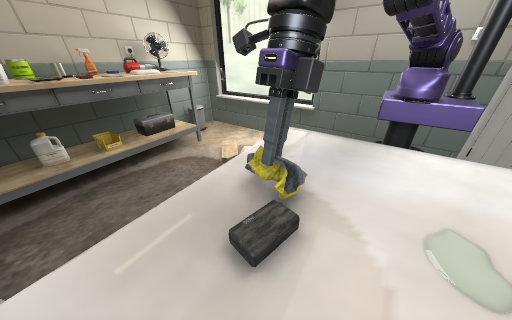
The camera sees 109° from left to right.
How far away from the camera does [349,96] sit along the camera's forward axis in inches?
82.35

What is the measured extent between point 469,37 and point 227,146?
235.6 cm

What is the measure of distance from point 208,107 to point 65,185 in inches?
87.15

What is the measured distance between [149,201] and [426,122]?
1.796m

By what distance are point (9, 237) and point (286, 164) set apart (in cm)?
201.3

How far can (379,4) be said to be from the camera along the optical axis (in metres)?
1.666

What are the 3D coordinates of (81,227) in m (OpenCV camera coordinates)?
(-1.234, 0.477, 1.302)

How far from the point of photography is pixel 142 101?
240.0 centimetres

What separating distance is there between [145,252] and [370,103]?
237.7 centimetres

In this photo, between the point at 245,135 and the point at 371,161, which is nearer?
the point at 371,161

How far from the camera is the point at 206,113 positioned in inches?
131.78

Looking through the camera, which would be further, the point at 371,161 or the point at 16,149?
the point at 16,149

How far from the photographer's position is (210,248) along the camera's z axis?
0.703 feet

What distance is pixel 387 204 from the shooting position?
0.276 m

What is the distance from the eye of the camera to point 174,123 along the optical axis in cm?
238.0

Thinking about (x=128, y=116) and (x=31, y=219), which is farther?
(x=128, y=116)

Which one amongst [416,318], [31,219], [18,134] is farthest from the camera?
[18,134]

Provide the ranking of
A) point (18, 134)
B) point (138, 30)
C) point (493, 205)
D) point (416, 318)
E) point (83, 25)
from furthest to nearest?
point (138, 30) > point (83, 25) > point (18, 134) > point (493, 205) > point (416, 318)

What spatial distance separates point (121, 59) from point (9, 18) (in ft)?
2.523

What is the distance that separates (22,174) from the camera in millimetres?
1455

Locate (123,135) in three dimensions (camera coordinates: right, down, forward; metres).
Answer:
(-1.565, -0.289, 2.175)

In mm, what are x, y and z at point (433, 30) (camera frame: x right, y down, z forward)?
(479, -349, 497)

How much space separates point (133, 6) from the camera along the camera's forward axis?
206.2 cm
